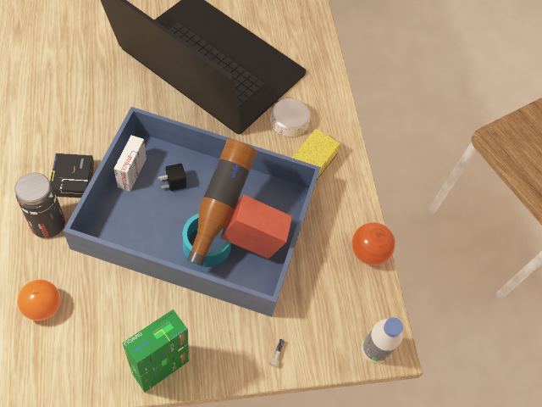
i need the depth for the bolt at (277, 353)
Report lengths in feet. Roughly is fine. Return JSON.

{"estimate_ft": 4}

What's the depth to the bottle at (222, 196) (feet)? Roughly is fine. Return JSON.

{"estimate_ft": 4}

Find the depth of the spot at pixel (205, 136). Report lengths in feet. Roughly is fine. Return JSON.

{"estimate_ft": 4}

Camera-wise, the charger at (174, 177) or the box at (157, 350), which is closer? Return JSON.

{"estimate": "box"}

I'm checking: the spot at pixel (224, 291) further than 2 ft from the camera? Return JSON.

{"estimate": true}

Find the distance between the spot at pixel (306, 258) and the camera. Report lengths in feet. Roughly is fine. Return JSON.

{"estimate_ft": 4}

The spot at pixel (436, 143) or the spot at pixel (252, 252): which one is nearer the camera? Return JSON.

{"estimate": "spot at pixel (252, 252)"}

